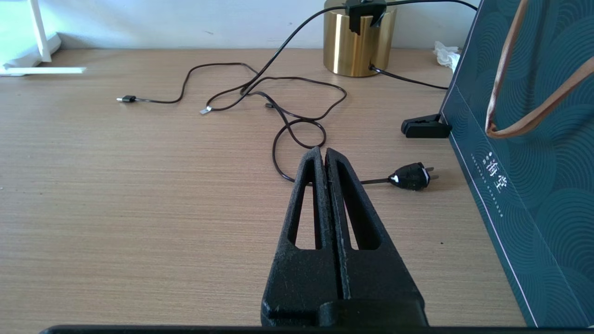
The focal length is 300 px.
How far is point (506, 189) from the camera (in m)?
0.289
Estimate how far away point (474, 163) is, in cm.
35.0
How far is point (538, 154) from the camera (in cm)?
24.5
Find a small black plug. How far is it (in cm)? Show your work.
Position in the image: (411, 177)
Edge pixels: (409, 164), (416, 189)
Size in the image = sqrt((416 - 409)^2 + (189 - 164)^2) = 26 px
Physical size: about 3.0 cm
Depth = focal length * physical size / size in the image = 300 * 3.0 / 26 = 34.6 cm
